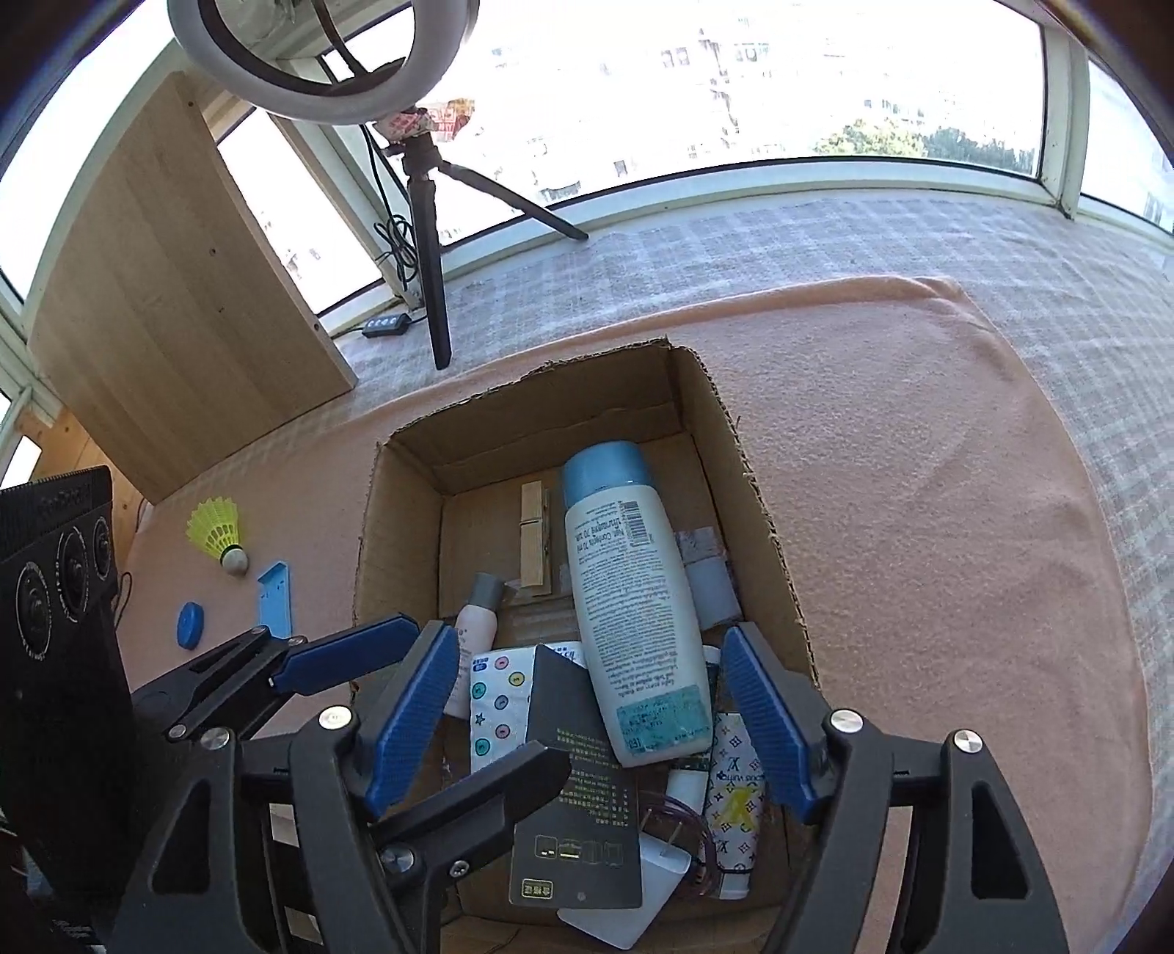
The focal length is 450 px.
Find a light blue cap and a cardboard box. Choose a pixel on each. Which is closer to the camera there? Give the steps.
Light blue cap: at (609, 465), depth ≈ 20.8 cm
Cardboard box: at (450, 475), depth ≈ 25.9 cm
Comparison: 20.8 < 25.9
Answer: light blue cap
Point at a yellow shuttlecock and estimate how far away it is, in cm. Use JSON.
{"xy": [213, 528], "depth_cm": 31.1}
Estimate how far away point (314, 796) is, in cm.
5.1
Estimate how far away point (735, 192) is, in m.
0.36
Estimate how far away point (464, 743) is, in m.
0.20
